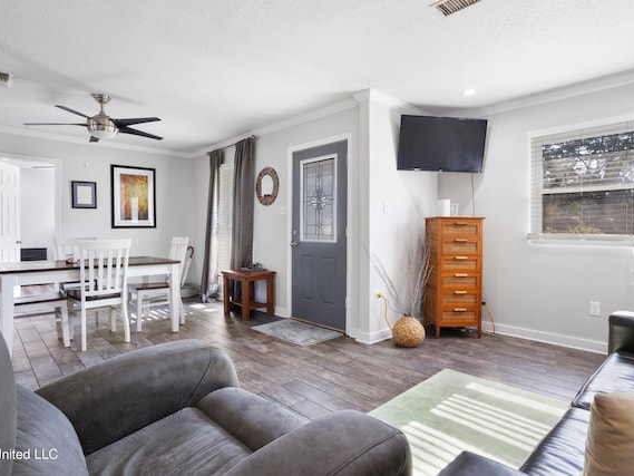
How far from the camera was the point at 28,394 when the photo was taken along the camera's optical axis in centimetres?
95

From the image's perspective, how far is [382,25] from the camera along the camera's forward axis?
7.90ft

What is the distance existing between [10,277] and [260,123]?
304 centimetres

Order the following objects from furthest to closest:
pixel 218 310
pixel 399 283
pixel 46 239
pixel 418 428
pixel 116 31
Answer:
pixel 46 239 → pixel 218 310 → pixel 399 283 → pixel 116 31 → pixel 418 428

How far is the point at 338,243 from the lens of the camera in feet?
13.1

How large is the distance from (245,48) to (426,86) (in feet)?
5.59

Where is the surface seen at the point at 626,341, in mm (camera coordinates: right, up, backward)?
(1635, -547, -1940)

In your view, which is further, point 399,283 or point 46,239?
point 46,239

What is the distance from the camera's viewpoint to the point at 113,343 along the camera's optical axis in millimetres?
3526

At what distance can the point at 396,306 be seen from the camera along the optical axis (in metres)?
3.87

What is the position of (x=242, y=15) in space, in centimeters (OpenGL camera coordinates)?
(-47, 140, -231)

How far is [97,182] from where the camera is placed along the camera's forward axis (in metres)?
5.58

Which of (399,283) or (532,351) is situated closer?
(532,351)

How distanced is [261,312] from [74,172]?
3471mm

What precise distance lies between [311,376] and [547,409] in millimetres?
1528

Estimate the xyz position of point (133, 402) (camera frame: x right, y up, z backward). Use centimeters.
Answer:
(-60, -54, -120)

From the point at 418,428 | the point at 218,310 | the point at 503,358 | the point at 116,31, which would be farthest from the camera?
the point at 218,310

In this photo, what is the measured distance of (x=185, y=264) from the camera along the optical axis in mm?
6051

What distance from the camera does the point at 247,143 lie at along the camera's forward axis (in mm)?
5038

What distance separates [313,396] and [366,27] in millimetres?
2460

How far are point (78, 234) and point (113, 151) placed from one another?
54.3 inches

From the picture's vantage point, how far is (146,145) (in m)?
5.88

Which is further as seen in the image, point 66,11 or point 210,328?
point 210,328
